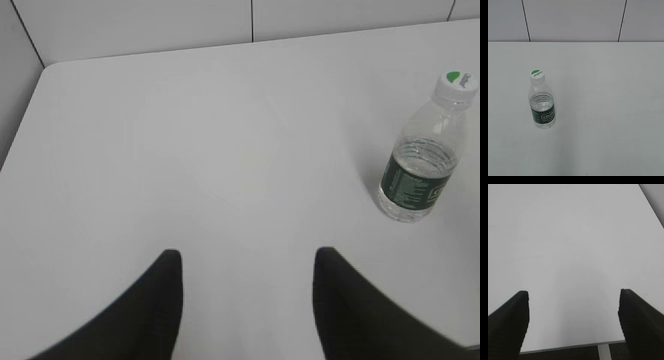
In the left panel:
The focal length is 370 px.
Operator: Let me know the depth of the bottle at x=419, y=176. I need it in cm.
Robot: The depth is 35.6 centimetres.
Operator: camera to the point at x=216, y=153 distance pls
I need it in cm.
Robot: Its depth is about 49.8 centimetres.
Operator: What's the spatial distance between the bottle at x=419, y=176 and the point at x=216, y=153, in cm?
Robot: Best guess: 25.1 centimetres.
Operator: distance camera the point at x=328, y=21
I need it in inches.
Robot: The point at x=328, y=21 sits about 27.6 inches away.
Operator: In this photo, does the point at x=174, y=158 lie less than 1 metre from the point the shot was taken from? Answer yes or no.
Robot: yes
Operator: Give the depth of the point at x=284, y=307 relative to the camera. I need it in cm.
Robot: I'd say 34.8 centimetres.
